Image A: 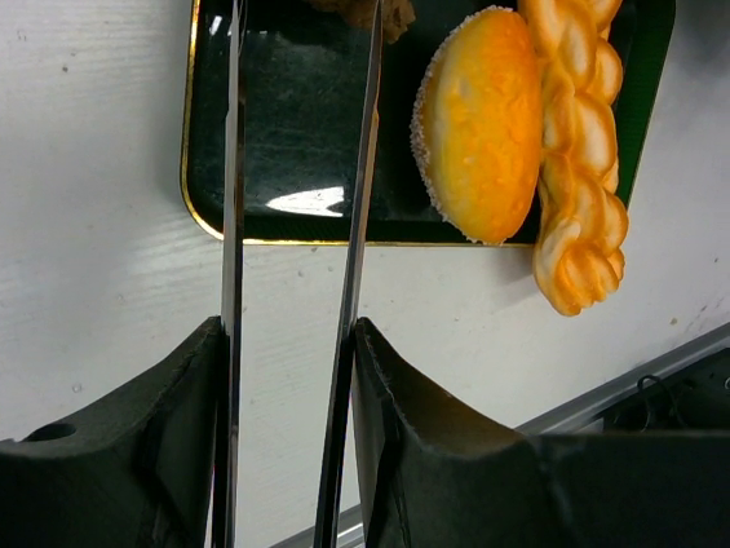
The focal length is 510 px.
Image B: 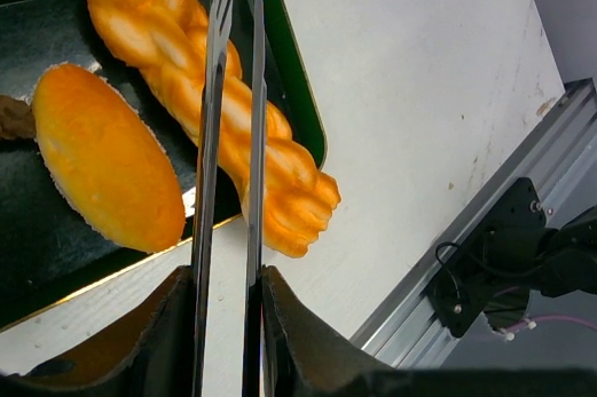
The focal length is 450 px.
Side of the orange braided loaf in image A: right.
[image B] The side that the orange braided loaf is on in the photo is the left.
